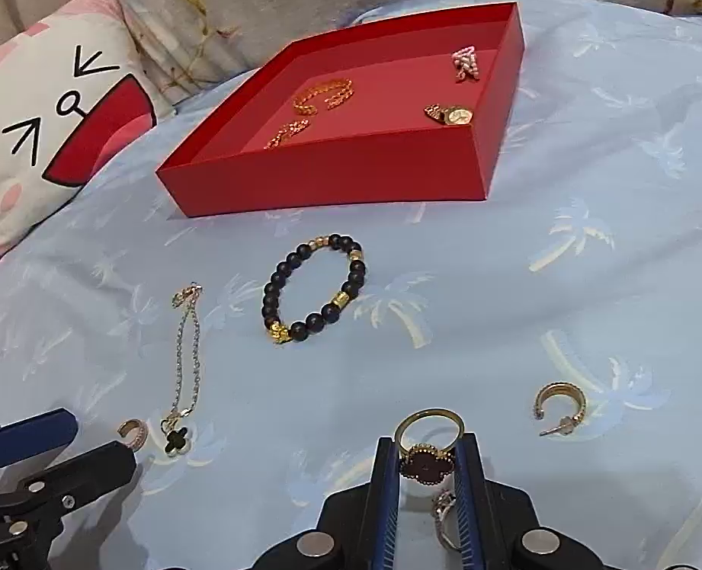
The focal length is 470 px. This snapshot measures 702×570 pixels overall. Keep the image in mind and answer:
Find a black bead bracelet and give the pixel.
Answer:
[304,330]

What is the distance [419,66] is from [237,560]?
42.3cm

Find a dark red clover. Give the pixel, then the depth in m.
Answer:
(430, 462), 0.115 m

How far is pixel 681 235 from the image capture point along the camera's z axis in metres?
0.186

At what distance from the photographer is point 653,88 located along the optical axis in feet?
0.941

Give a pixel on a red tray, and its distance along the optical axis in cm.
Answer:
(334, 184), 28.5 cm

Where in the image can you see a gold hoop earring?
[133,431]

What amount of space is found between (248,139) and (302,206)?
0.160 m

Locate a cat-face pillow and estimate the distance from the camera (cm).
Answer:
(45, 130), 53.0 cm

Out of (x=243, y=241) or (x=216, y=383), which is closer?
(x=216, y=383)

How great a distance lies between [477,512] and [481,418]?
0.258ft

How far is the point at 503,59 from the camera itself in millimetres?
295

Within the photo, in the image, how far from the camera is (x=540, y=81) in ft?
1.123

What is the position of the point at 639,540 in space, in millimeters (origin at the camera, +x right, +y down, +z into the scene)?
(81, 72, 101)

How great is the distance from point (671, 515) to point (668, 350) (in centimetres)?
6.6

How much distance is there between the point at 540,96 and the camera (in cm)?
33.0

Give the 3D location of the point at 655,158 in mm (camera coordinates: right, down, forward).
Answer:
(178, -82, 234)

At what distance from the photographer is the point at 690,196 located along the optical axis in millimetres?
206

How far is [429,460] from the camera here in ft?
0.378

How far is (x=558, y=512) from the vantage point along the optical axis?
11.8cm

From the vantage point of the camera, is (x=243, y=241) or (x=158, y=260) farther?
(x=158, y=260)

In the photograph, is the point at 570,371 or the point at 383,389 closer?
the point at 570,371

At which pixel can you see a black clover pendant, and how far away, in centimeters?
[176, 440], 18.9 centimeters
